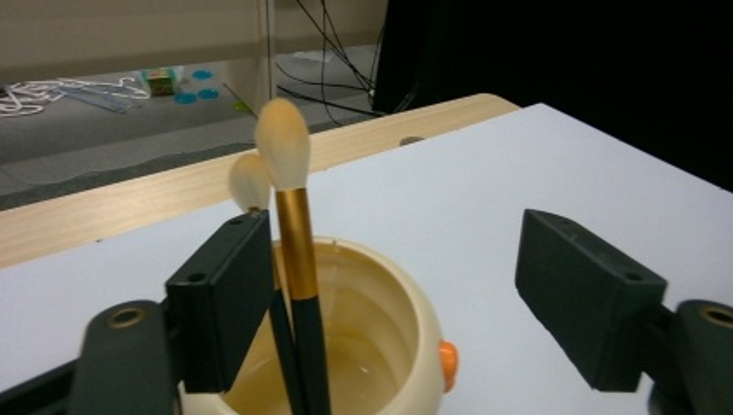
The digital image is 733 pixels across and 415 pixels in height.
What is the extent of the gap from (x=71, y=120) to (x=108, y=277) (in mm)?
1715

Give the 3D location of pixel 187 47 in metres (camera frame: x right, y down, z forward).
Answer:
(-0.628, -0.562, 1.306)

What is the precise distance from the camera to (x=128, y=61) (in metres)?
1.214

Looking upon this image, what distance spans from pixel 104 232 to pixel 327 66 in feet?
6.983

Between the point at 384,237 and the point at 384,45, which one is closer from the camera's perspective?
the point at 384,237

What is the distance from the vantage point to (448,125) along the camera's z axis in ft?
1.750

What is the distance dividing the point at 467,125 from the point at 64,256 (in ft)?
1.573

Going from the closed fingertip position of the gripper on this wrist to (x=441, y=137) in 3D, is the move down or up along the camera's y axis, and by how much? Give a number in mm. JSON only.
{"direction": "up", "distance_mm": 95}

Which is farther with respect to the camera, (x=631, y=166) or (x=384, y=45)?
(x=384, y=45)

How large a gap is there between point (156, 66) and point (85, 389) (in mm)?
1492

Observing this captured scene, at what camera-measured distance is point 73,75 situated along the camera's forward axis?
114.5cm

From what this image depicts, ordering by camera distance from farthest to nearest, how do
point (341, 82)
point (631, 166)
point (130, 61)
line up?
point (341, 82)
point (130, 61)
point (631, 166)

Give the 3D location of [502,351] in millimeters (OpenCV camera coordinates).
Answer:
(91, 96, 250)

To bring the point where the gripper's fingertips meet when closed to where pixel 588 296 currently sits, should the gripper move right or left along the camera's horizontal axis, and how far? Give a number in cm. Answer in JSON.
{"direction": "right", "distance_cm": 3.5}

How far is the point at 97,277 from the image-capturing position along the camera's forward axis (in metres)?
0.252

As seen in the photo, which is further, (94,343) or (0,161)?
(0,161)

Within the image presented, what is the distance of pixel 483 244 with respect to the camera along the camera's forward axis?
329 millimetres

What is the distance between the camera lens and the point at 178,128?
1601mm

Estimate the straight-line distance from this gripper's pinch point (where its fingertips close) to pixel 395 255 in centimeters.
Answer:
19.5

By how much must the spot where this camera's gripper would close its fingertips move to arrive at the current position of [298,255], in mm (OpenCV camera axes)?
(-37, 12, 39)

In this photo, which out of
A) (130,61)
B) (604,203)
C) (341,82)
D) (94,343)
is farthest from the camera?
(341,82)

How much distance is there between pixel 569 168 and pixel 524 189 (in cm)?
9.4

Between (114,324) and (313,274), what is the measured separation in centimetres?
9.7

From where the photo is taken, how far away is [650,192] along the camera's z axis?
0.435m

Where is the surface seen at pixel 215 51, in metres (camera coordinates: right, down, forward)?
(-0.558, -0.578, 1.373)

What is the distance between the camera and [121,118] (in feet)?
5.259

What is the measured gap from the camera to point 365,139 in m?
0.477
